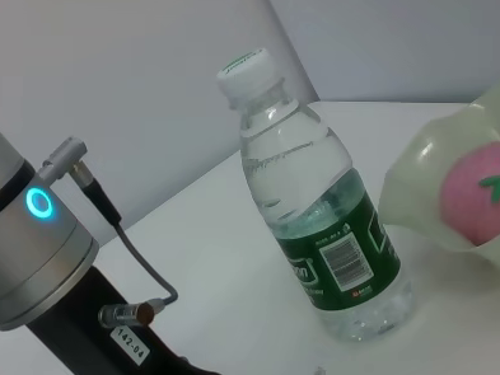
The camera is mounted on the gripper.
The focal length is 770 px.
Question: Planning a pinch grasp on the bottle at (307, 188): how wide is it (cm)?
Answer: 5.8 cm

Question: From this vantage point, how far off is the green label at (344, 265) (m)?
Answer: 0.429 m

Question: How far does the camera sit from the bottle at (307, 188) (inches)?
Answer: 16.3 in

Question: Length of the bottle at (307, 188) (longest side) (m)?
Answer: 0.177 m

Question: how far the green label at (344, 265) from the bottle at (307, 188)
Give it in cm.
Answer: 4.9 cm

